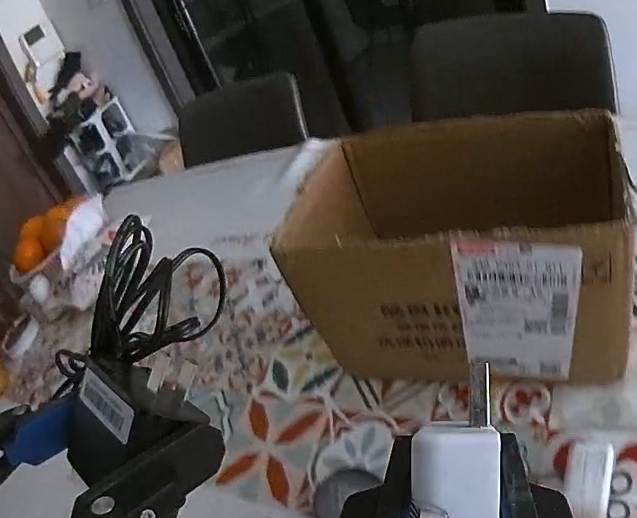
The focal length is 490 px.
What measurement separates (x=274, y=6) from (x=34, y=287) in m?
1.410

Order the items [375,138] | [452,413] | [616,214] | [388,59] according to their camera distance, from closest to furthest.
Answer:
[616,214], [452,413], [375,138], [388,59]

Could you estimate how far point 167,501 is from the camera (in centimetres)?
12.2

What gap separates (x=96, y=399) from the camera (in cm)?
15.5

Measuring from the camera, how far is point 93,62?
210.2 cm

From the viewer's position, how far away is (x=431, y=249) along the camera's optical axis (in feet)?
0.913

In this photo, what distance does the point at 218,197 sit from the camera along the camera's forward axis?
2.805 feet

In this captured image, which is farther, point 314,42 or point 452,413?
point 314,42

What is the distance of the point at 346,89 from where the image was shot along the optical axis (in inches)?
71.90

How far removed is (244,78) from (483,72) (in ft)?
4.877

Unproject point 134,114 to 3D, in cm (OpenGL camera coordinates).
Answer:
(-92.7, 70.7, -222.6)

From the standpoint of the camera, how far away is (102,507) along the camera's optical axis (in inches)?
4.26

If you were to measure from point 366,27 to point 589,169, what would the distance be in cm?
148.6

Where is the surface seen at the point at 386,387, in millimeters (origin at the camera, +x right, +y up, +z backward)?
(56, -107, -400)

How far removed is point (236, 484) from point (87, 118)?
214.0cm

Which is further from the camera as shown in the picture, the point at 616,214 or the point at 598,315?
the point at 616,214

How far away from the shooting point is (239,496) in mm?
380

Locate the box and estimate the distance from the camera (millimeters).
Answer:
(469, 287), 287 millimeters
